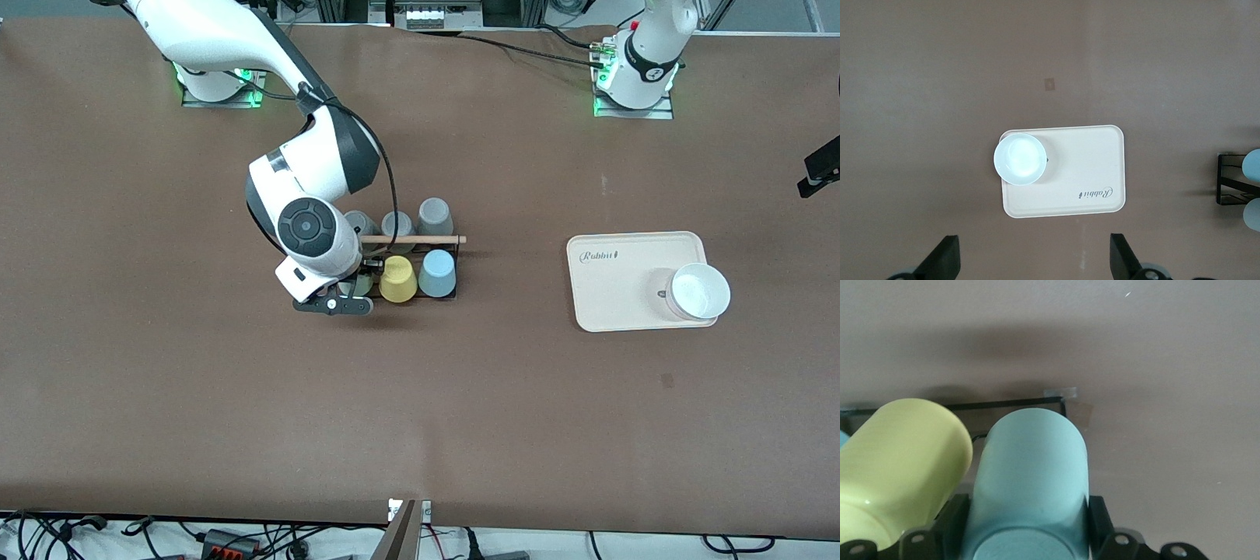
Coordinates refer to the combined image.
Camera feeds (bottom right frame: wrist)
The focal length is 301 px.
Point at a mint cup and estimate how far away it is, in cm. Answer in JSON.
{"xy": [1027, 486], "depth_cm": 12.9}
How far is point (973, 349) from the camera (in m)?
0.267
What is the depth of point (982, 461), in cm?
15.9
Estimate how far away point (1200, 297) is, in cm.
25.4
